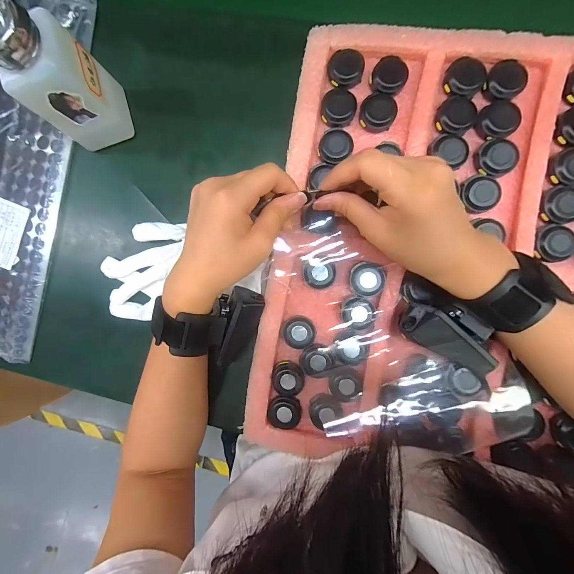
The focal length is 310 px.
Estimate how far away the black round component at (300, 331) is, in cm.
28.2
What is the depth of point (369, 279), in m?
0.27
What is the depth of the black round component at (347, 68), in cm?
27.1
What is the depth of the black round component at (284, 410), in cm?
28.4
